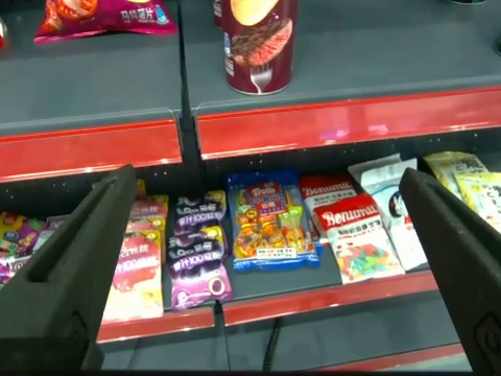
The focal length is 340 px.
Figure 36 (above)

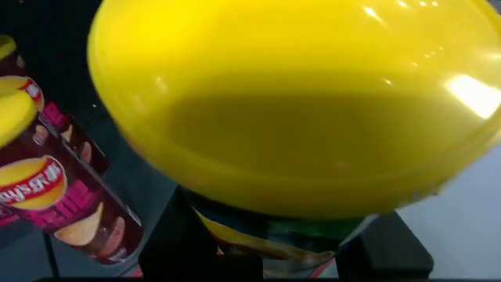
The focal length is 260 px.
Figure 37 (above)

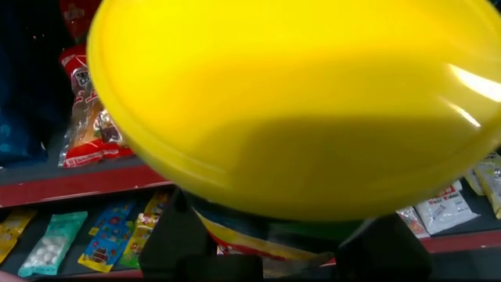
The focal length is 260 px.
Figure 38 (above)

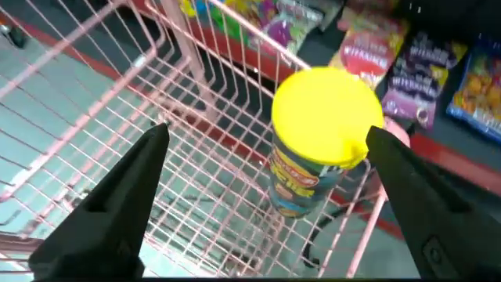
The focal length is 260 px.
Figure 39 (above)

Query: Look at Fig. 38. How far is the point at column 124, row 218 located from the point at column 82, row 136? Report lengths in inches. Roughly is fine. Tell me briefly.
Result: Straight line: 19 inches.
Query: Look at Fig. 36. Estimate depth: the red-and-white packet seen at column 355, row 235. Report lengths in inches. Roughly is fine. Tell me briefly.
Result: 26 inches.
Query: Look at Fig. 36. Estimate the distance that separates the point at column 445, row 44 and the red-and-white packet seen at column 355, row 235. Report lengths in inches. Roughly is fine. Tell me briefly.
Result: Just about 15 inches.
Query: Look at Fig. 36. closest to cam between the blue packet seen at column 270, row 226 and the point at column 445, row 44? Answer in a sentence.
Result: The point at column 445, row 44 is closest.
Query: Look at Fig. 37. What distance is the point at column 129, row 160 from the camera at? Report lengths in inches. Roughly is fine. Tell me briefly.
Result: 16 inches.
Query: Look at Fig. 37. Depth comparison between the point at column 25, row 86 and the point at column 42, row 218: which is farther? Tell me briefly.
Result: The point at column 25, row 86, I'd say.
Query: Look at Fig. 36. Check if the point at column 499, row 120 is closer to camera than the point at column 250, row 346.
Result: yes
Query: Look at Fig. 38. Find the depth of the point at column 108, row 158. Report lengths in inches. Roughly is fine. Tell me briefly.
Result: 18 inches.
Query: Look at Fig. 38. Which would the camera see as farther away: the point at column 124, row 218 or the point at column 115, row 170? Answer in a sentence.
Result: That's the point at column 124, row 218.
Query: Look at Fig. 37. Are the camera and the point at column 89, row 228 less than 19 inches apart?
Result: yes
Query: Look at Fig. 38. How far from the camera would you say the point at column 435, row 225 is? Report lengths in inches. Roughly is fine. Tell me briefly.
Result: Maybe 26 inches.
